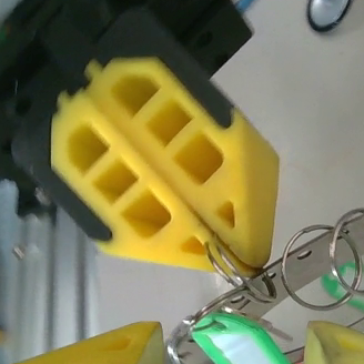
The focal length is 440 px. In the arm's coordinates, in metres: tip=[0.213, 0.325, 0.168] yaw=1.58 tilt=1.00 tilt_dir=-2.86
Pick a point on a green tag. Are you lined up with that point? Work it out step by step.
Green tag: pixel (247, 356)
Spot straight below the gripper: (268, 354)
Error right in the picture ≈ -0.006 m
Error up in the picture ≈ 0.000 m
Picture right, in the arm's axes = (cos(yaw), sin(yaw)) = (cos(1.58), sin(1.58)) = (-0.009, 1.000)
Picture up, in the arm's axes = (-sin(yaw), cos(yaw)) = (-1.000, -0.009)
Move = error right * picture right + error up * picture up = -0.006 * (-0.009, 1.000) + 0.000 * (-1.000, -0.009) = (0.000, -0.006) m
New position = tip + move = (0.213, 0.325) + (0.000, -0.006) = (0.213, 0.319) m
Length of the move = sqrt(0.000^2 + (-0.006)^2) = 0.006 m
Lined up (within 0.02 m)? 0.006 < 0.02, so yes
